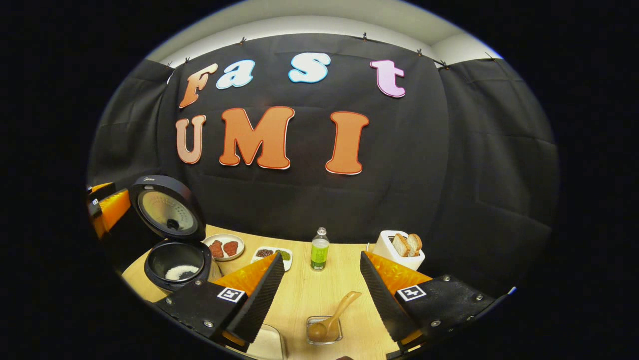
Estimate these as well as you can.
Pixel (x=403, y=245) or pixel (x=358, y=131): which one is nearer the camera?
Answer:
pixel (x=403, y=245)
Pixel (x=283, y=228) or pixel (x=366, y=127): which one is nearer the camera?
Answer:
pixel (x=366, y=127)
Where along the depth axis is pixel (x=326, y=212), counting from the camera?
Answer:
about 715 mm
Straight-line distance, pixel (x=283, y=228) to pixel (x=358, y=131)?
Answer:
about 613 mm
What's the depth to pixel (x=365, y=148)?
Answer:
about 650 mm
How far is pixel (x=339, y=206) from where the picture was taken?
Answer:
about 708 mm
